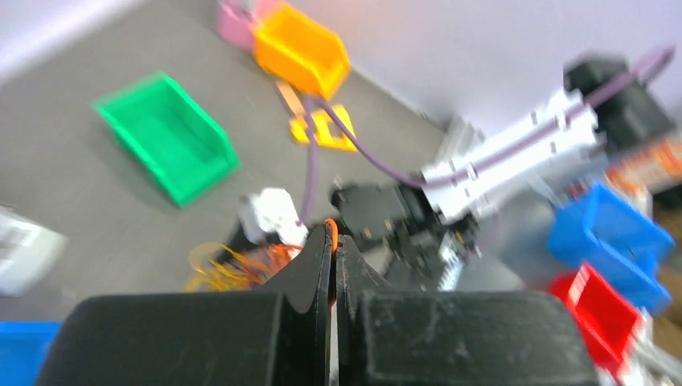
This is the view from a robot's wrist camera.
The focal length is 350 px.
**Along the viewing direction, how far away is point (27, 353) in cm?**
43

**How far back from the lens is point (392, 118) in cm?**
80

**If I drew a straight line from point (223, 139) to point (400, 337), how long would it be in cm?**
57

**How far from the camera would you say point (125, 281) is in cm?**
50

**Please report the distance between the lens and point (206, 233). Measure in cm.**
56

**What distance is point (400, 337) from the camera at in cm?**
3

